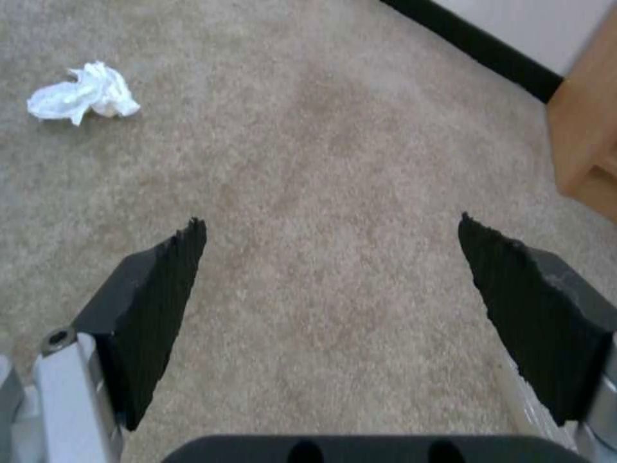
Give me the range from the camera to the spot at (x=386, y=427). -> Roughly 28.3 cm.
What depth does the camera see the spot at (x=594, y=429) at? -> Roughly 7.3 cm.
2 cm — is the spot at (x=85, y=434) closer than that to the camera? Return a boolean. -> False
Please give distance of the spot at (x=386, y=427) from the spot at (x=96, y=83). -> Roughly 42.9 cm.
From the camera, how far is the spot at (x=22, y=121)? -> Roughly 35.4 cm.
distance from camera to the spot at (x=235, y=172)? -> Roughly 39.7 cm.
